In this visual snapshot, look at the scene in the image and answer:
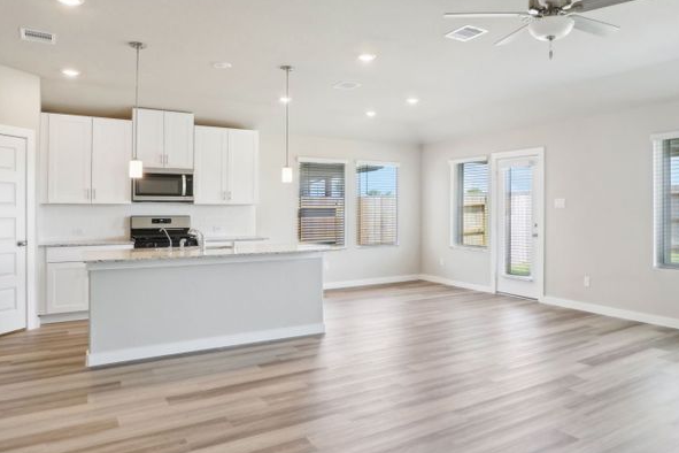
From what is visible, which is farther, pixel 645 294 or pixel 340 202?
pixel 340 202

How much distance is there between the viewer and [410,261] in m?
9.21

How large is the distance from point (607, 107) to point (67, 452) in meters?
6.16

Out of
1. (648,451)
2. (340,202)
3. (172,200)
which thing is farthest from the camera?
(340,202)

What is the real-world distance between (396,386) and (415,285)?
16.1ft

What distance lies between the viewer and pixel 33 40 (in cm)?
447

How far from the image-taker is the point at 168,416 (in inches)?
134

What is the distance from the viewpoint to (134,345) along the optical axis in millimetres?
4625

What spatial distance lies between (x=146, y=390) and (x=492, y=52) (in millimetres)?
4019

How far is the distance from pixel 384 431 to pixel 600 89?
4590 millimetres

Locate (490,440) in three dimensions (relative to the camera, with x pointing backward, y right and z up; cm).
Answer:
(-290, 87, -123)

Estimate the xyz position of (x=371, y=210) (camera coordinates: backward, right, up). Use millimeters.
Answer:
(-8792, 588, 281)

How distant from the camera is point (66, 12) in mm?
3829

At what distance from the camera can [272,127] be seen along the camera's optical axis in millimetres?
7679

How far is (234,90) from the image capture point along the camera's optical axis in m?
6.11

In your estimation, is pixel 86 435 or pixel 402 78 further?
pixel 402 78

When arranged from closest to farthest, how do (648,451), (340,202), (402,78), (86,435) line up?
(648,451)
(86,435)
(402,78)
(340,202)

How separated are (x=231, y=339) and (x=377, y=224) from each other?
4.36m

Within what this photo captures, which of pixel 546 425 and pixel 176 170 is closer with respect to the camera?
pixel 546 425

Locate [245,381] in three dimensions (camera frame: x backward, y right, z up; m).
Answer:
(-4.03, -0.71, -1.18)

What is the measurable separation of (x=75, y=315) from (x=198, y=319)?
2320 mm

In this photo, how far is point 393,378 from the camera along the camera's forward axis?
3.99 m

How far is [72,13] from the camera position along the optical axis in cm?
385
